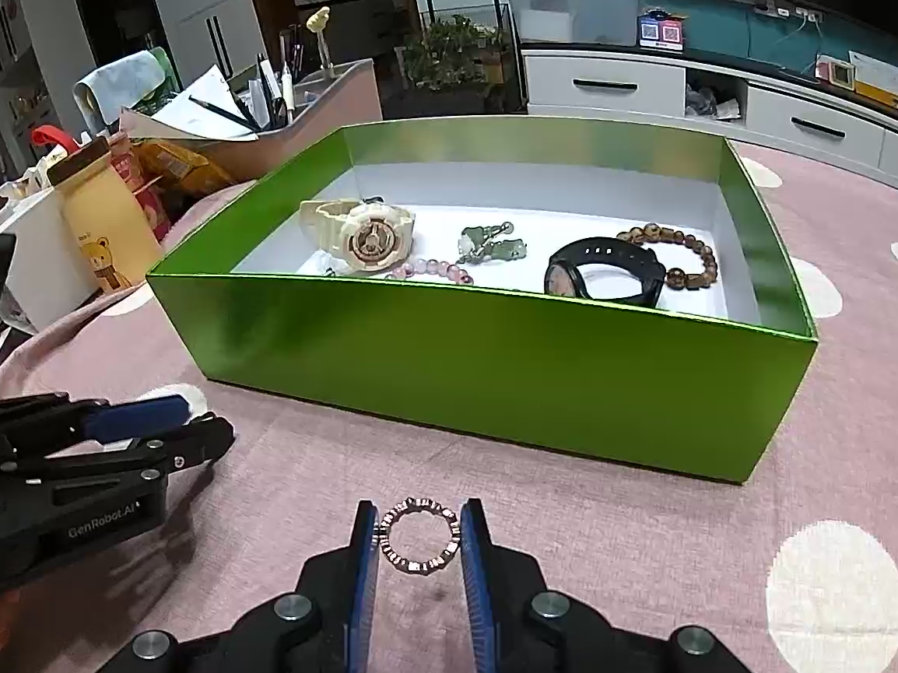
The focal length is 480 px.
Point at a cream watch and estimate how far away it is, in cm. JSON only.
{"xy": [371, 237], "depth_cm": 27.4}
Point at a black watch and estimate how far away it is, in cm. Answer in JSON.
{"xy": [561, 279], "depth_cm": 21.2}
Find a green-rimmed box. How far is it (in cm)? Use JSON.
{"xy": [673, 391], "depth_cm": 13.6}
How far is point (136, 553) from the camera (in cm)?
18.0
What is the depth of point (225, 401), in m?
0.24
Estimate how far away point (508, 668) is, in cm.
6.7
